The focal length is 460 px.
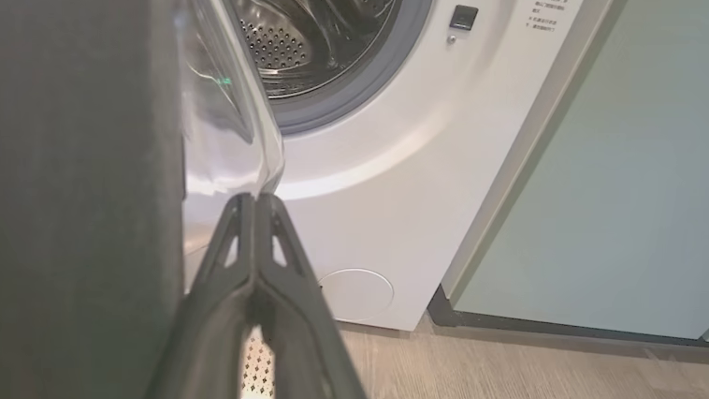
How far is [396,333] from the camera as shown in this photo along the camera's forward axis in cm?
76.8

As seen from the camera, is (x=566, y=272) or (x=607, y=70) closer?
(x=607, y=70)

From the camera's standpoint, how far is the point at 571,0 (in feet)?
1.439

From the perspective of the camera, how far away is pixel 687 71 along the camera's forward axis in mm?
508

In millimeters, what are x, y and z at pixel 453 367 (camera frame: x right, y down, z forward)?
(141, 247, 749)

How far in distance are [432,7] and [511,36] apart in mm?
77

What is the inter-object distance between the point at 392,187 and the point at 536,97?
0.598ft

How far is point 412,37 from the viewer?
463 mm

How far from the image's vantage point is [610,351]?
2.881 ft

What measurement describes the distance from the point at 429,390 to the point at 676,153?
0.429 metres

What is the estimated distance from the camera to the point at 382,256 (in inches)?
24.88

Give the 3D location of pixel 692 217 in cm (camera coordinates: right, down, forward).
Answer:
(41.3, 2.0, 64.5)

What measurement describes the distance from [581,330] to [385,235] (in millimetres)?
380

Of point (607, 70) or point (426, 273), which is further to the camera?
point (426, 273)

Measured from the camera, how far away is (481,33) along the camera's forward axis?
1.532 feet

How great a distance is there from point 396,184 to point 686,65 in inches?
12.16

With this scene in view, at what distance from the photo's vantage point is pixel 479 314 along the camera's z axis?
2.451 feet

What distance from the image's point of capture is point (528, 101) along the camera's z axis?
1.650 ft

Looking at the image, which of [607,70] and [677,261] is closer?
[607,70]

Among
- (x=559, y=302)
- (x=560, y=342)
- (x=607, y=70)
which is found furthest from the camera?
(x=560, y=342)

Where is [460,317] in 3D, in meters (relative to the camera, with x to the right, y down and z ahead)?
(0.157, 0.179, 0.770)

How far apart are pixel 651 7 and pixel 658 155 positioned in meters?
0.183

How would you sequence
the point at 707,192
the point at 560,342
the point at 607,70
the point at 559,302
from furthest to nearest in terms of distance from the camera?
1. the point at 560,342
2. the point at 559,302
3. the point at 707,192
4. the point at 607,70
